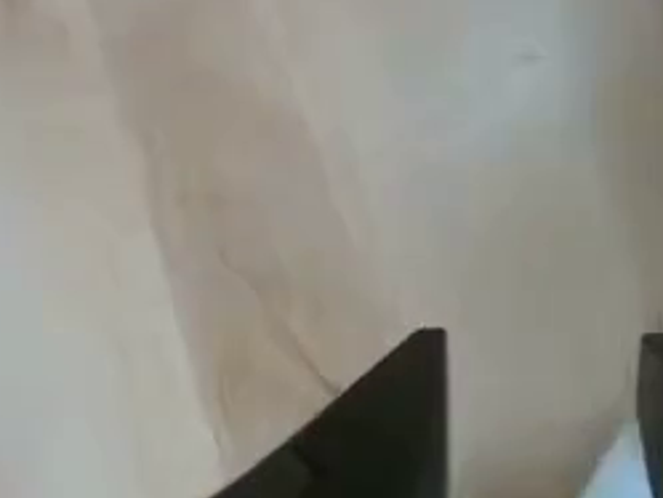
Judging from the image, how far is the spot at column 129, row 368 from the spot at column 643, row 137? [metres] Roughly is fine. Looks like 0.11 m.
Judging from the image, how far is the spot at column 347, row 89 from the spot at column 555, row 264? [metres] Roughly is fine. Looks like 0.05 m.
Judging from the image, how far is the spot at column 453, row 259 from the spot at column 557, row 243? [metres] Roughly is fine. Looks like 0.02 m.
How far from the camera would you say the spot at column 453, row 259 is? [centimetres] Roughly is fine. Estimated at 15 cm.
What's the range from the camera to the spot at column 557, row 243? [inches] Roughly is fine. The spot at column 557, row 243 sits about 6 in away.
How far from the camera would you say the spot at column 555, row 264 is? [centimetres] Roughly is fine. The camera is 15 cm from the spot at column 555, row 264.
